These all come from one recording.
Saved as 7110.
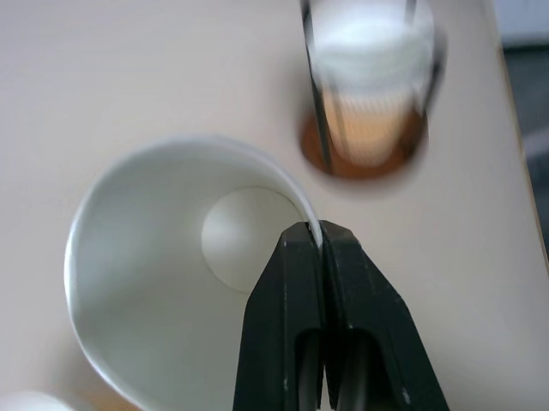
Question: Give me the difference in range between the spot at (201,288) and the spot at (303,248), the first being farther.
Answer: by 7.3 cm

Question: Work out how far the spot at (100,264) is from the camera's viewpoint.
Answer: About 10.0 cm from the camera.

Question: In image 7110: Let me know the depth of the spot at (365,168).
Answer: Its depth is about 27.4 cm.

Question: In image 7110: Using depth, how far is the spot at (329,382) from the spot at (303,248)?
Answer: 2.8 cm or so.

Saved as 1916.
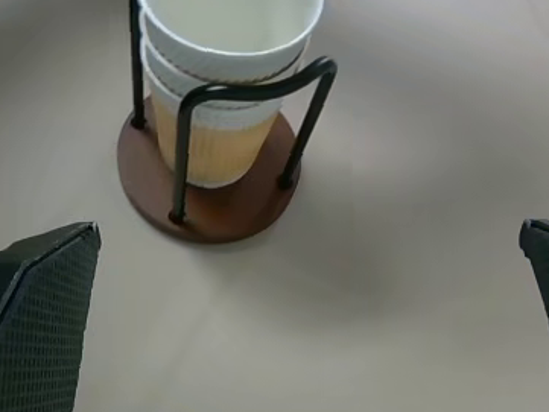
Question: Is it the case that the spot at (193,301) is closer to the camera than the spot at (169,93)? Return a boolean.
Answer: false

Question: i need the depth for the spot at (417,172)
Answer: 36.5 cm.

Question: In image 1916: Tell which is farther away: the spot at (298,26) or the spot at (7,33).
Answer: That would be the spot at (7,33).

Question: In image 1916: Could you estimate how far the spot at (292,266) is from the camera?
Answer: Estimated at 32.7 cm.

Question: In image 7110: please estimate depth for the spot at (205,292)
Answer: I'd estimate 14.6 cm.

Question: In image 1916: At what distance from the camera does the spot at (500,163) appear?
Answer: It's about 37.8 cm away.

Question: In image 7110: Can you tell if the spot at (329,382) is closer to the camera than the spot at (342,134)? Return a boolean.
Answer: true

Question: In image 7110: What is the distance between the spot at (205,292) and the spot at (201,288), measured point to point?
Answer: They're about 0.3 cm apart.

